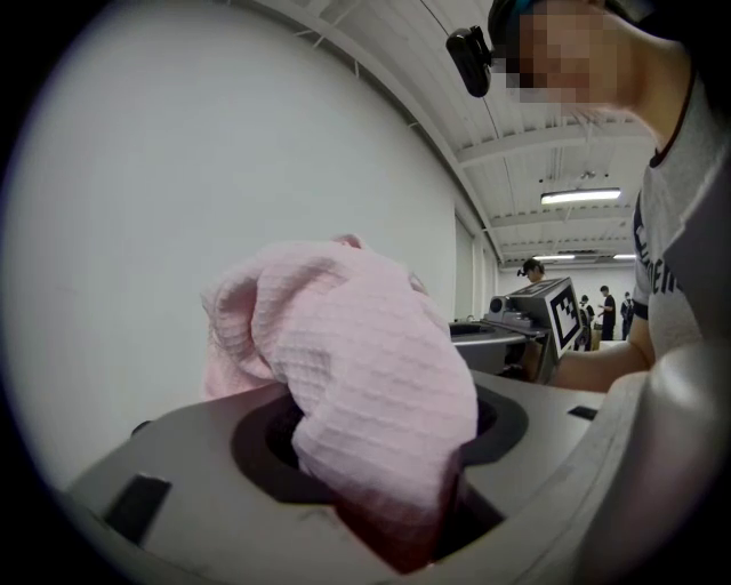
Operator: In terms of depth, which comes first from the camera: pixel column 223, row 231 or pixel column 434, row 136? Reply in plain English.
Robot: In this photo, of pixel column 223, row 231 and pixel column 434, row 136, the one closer to the camera is pixel column 223, row 231.
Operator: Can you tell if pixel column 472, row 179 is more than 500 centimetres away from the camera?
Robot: nope
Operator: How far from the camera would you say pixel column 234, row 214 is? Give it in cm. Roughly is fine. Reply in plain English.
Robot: Judging by eye, pixel column 234, row 214 is 46 centimetres from the camera.
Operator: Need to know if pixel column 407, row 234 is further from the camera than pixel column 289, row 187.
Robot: yep
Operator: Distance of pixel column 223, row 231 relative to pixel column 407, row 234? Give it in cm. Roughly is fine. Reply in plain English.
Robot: Pixel column 407, row 234 and pixel column 223, row 231 are 99 centimetres apart.
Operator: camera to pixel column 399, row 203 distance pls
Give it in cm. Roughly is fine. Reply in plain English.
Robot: Pixel column 399, row 203 is at a depth of 104 centimetres.
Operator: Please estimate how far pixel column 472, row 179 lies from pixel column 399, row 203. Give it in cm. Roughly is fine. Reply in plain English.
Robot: In the real scene, pixel column 472, row 179 and pixel column 399, row 203 are separated by 179 centimetres, point to point.
